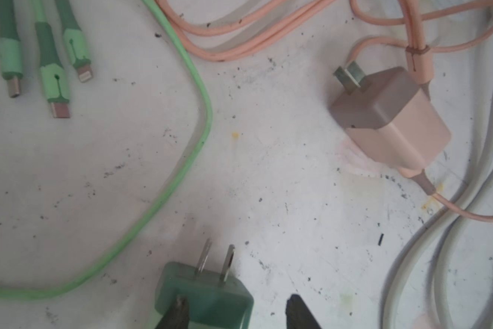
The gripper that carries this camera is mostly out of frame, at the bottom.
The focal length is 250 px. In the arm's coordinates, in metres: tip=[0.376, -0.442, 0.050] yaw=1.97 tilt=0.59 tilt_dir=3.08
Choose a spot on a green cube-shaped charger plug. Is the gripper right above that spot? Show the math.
Green cube-shaped charger plug: pixel (218, 297)
Going straight down, the gripper lands at: (233, 300)
Error right in the picture ≈ -0.006 m
Error up in the picture ≈ 0.001 m
Picture right, in the arm's axes = (cos(yaw), sin(yaw)) = (cos(1.97), sin(1.97)) = (-0.389, 0.921)
Picture up, in the arm's axes = (-sin(yaw), cos(yaw)) = (-0.921, -0.389)
Move = error right * picture right + error up * picture up = -0.006 * (-0.389, 0.921) + 0.001 * (-0.921, -0.389) = (0.001, -0.006) m
Goal = tip + move = (0.376, -0.442) + (0.001, -0.006) = (0.377, -0.448) m
Length of the move = sqrt(0.001^2 + (-0.006)^2) = 0.006 m
Lined up (within 0.02 m)? 0.006 < 0.02, so yes
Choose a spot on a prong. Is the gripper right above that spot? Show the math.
Prong: pixel (231, 248)
Going straight down, the gripper lands at: (233, 300)
Error right in the picture ≈ 0.006 m
Error up in the picture ≈ 0.013 m
Picture right, in the arm's axes = (cos(yaw), sin(yaw)) = (cos(1.97), sin(1.97)) = (-0.389, 0.921)
Picture up, in the arm's axes = (-sin(yaw), cos(yaw)) = (-0.921, -0.389)
Move = error right * picture right + error up * picture up = 0.006 * (-0.389, 0.921) + 0.013 * (-0.921, -0.389) = (-0.014, 0.000) m
Goal = tip + move = (0.376, -0.442) + (-0.014, 0.000) = (0.362, -0.442) m
Length of the move = sqrt((-0.014)^2 + 0.000^2) = 0.014 m
Lined up (within 0.02 m)? 0.014 < 0.02, so yes
